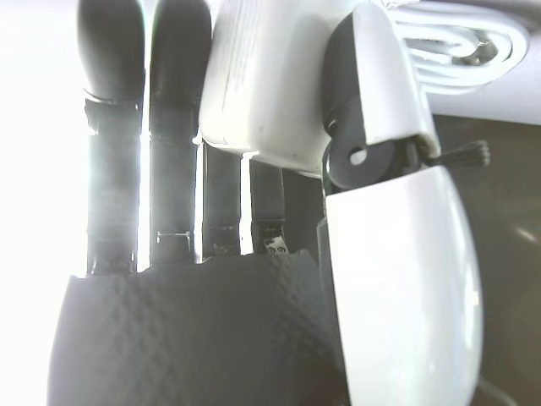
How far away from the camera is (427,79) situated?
0.669 feet

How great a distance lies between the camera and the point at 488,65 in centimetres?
18.7

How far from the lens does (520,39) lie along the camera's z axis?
0.16m

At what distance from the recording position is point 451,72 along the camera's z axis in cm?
19.7

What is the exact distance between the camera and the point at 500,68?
0.605ft

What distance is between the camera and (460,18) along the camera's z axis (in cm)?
15.4

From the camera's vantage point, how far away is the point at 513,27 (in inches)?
6.16
